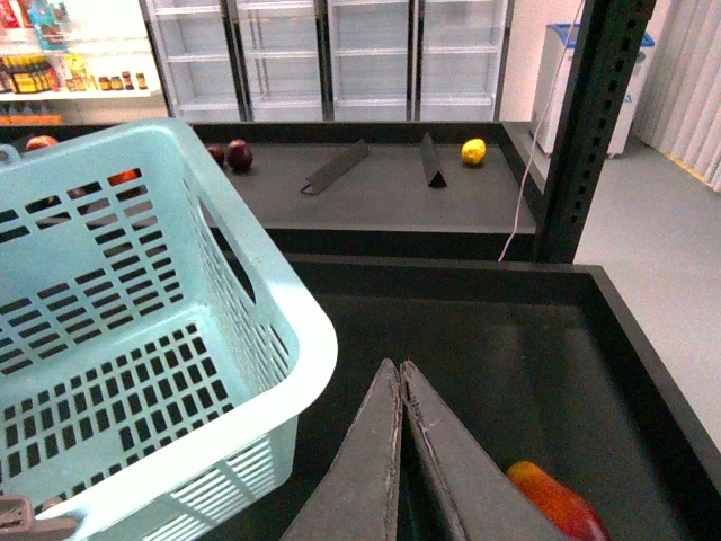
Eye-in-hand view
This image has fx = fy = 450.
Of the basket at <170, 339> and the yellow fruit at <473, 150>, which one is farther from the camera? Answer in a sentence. Measured from the camera, the farther of the yellow fruit at <473, 150> and the basket at <170, 339> is the yellow fruit.
